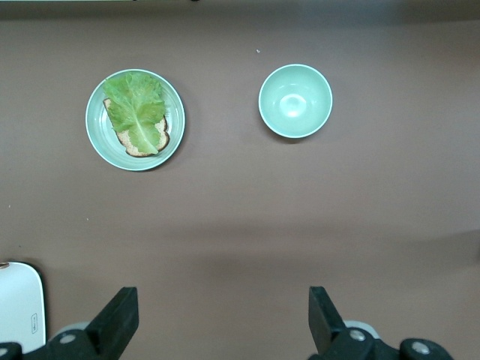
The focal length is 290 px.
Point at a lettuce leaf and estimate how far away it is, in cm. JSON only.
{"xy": [133, 93], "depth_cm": 56.0}
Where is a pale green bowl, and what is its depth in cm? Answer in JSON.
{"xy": [295, 99], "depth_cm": 57.3}
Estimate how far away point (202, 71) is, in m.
0.58
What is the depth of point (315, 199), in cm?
59.3
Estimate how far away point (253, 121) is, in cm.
58.8
